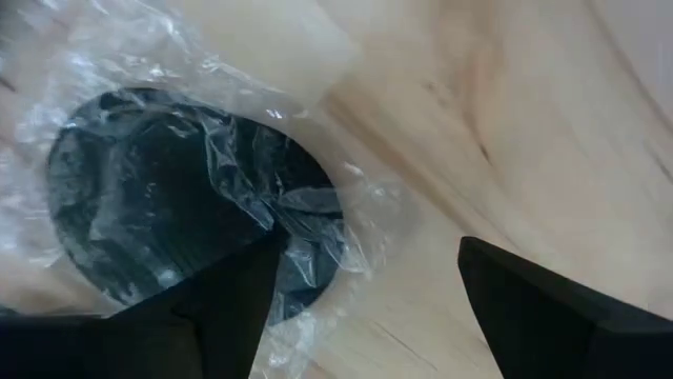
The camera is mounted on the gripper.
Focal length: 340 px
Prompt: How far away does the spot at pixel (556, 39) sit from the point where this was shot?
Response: 10.6cm

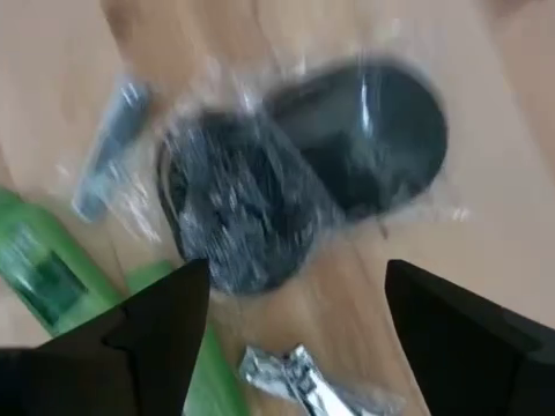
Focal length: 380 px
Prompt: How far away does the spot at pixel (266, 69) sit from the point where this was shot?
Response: 19.9cm

